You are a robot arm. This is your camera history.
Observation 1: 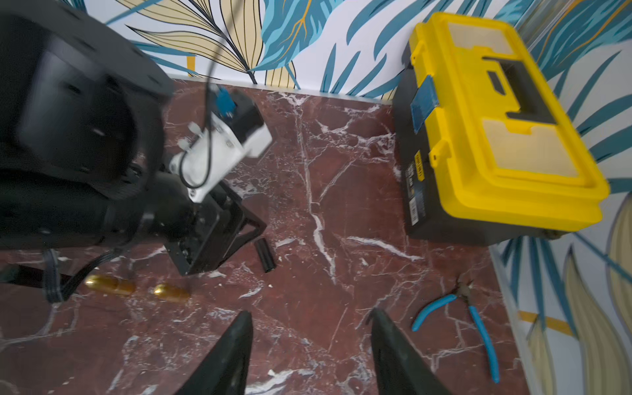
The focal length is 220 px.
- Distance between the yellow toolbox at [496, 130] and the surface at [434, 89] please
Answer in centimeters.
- 10.5 centimeters
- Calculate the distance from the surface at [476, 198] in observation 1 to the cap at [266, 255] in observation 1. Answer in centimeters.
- 29.1 centimeters
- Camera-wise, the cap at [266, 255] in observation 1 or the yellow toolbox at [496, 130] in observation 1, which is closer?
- the yellow toolbox
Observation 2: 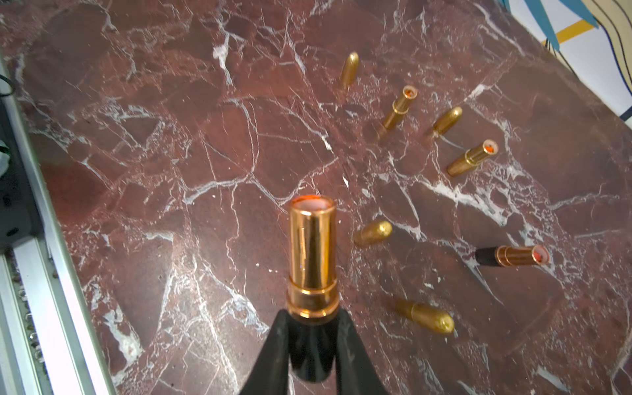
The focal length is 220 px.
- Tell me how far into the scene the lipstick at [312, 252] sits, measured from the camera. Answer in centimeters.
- 7.2 centimeters
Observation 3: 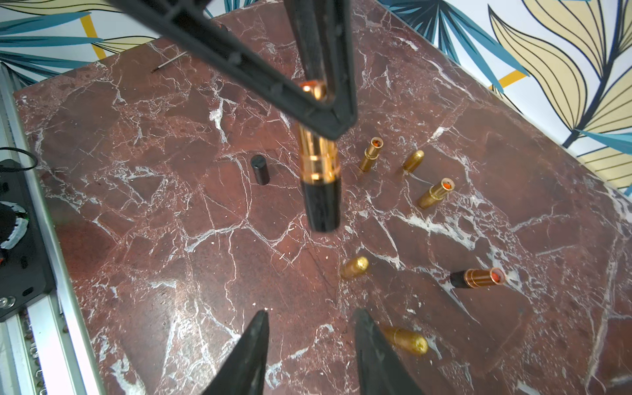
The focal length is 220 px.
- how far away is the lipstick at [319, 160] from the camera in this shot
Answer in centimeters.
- 9.7 centimeters
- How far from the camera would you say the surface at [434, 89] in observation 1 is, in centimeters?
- 33.0 centimeters
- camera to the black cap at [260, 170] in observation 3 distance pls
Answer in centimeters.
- 29.3 centimeters
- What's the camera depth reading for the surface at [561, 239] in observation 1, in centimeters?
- 33.7 centimeters
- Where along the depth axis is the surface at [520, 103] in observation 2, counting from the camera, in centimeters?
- 32.7 centimeters
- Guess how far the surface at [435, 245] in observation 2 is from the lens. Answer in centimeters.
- 26.2 centimeters
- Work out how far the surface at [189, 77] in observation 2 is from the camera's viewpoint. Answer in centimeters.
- 30.4 centimeters
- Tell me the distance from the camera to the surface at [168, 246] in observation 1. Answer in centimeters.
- 20.1 centimeters
